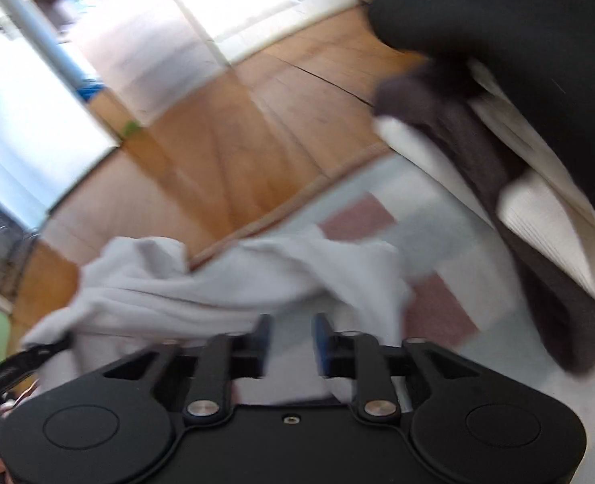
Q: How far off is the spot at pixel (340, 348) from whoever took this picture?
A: about 9.8 cm
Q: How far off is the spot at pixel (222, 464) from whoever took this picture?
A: about 4.0 cm
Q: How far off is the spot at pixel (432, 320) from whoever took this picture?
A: about 22.9 cm
